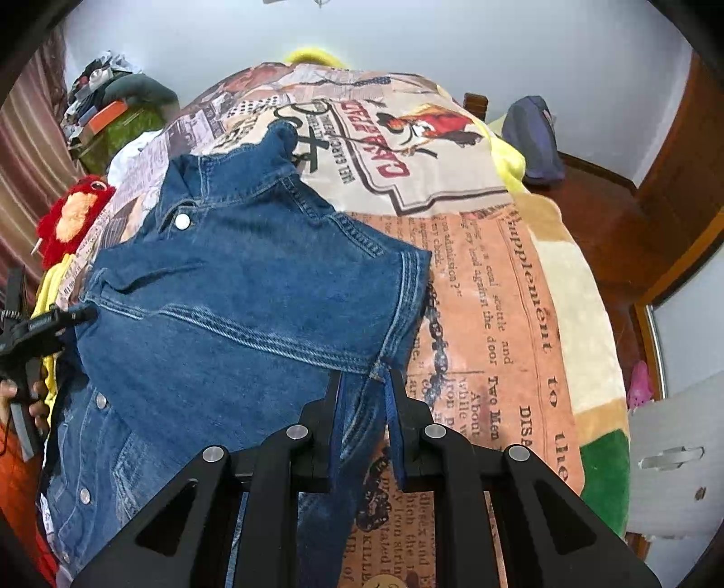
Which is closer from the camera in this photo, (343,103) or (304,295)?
(304,295)

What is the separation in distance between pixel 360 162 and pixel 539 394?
292 mm

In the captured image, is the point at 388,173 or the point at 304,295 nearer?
the point at 304,295

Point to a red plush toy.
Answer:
(75, 213)

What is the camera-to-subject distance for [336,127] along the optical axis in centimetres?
31.0

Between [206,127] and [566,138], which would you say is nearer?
[206,127]

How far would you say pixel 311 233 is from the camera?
23.3 cm

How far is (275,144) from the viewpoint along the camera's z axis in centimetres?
23.7

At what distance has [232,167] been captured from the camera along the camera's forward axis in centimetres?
25.1

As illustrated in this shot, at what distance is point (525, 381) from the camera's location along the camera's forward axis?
0.567 feet

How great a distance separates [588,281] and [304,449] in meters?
0.300

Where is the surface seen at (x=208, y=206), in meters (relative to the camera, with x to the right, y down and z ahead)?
(-0.163, -0.102, 0.244)

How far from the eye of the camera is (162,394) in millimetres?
162

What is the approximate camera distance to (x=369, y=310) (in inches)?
7.62

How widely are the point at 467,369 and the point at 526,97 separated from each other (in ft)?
4.830

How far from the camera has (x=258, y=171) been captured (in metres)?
0.239

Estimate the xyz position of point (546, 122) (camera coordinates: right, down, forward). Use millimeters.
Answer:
(875, -878, 907)

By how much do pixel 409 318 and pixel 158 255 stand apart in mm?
261

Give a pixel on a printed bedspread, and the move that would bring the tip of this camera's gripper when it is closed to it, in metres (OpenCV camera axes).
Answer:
(489, 290), offset (0.101, -0.049, 0.084)
